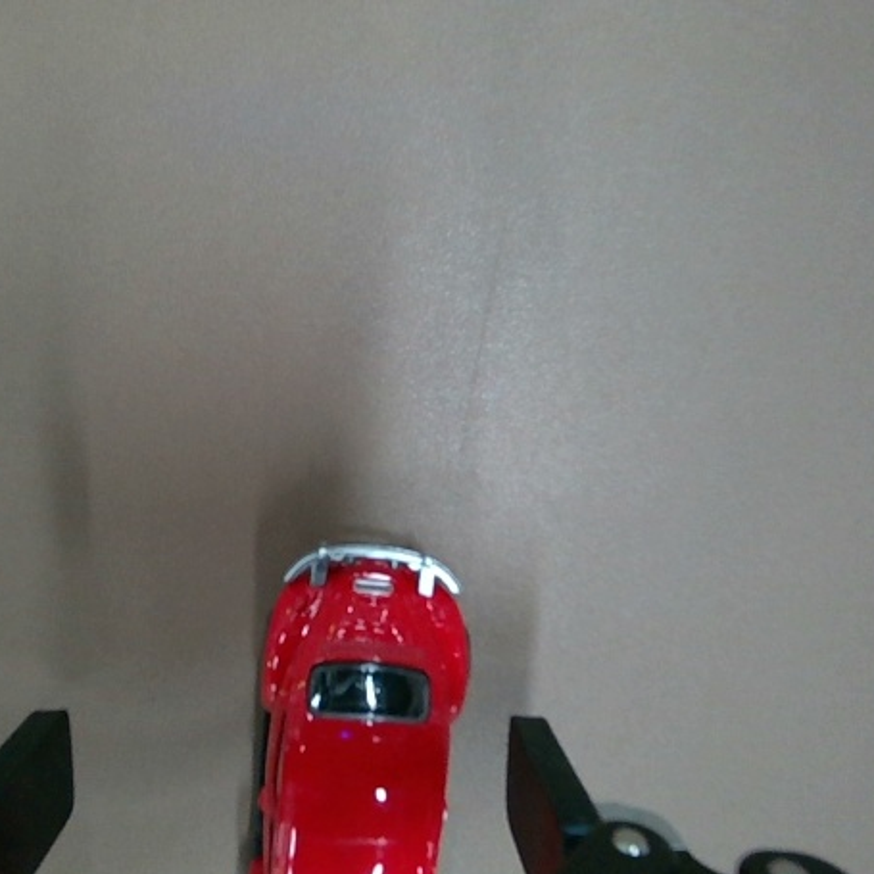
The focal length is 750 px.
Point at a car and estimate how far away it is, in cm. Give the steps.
Position in the image: (365, 671)
Edge pixels: (266, 729), (448, 741)
Apparent size = sqrt((448 - 266)^2 + (741 - 729)^2) = 182 px
True size ≈ 3.9 cm
Distance = focal length * true size / apparent size = 750 * 3.9 / 182 = 16.1 cm
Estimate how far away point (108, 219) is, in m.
0.17
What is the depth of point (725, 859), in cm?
19.4
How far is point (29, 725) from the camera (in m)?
0.14
